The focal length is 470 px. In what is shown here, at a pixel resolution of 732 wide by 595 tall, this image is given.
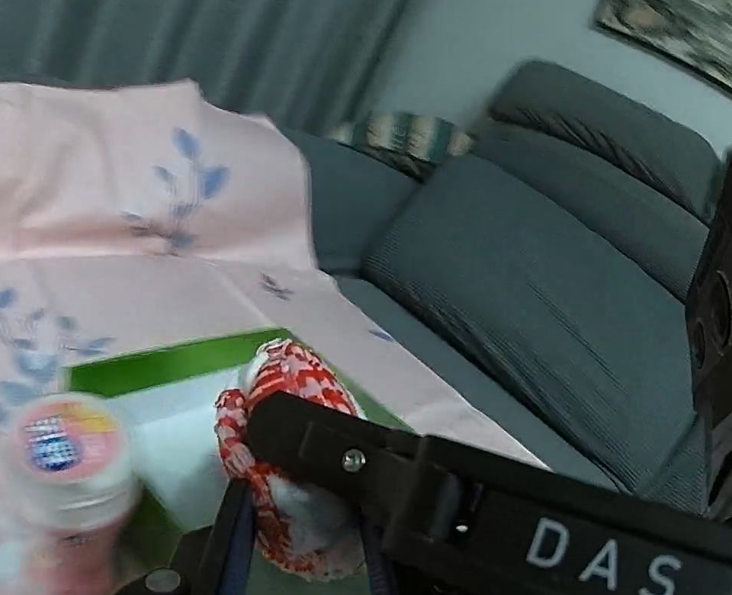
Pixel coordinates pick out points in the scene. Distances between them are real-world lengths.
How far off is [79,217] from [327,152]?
20.35 inches

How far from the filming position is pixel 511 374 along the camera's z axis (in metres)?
0.732

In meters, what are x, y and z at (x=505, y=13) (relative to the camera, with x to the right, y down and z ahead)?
(0.436, -0.867, 1.177)

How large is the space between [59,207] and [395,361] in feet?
1.571

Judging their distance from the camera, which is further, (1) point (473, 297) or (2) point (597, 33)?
(2) point (597, 33)

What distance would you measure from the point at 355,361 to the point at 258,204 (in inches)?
11.38

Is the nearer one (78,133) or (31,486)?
(31,486)

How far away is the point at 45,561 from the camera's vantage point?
5.99 inches

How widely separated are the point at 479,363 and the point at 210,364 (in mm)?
538

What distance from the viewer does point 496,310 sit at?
76.3 centimetres

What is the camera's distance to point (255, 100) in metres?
1.183

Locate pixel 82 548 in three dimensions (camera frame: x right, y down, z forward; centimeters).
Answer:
(-11.9, 10.2, 14.9)

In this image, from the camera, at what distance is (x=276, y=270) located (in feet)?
2.294

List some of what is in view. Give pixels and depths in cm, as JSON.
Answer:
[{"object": "pink sheet", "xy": [8, 244], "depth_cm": 43.9}]

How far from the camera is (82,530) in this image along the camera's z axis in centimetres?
13.9

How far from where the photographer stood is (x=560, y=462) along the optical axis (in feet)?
1.999

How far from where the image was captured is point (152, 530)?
0.602 ft

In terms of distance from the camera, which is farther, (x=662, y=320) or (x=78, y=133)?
(x=662, y=320)
